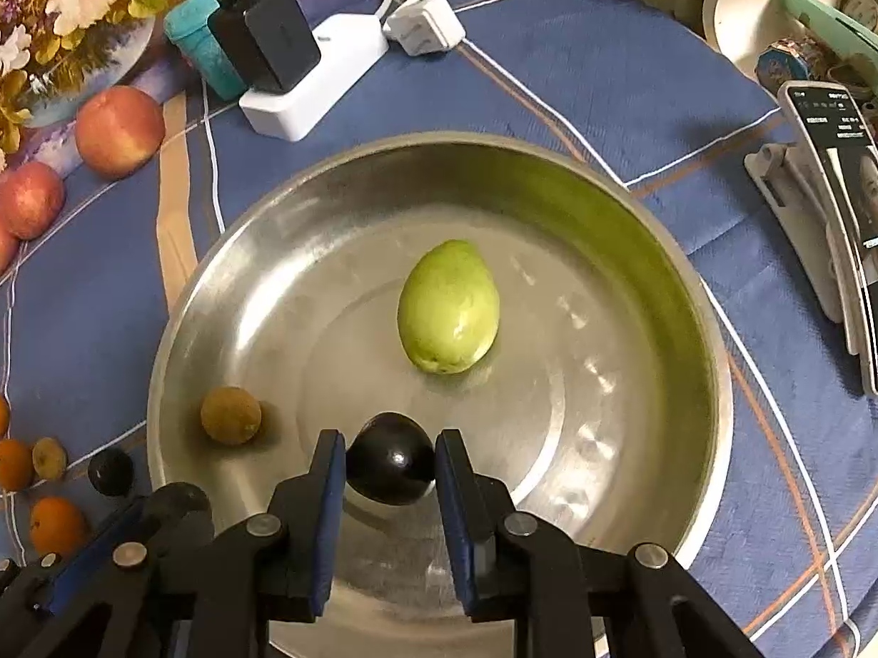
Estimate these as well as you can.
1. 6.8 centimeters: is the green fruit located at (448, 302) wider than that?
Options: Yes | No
No
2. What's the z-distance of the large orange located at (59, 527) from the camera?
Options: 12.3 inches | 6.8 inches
6.8 inches
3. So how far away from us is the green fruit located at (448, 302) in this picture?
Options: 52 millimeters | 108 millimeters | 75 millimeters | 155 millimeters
155 millimeters
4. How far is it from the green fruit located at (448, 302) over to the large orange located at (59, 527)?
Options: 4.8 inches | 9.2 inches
9.2 inches
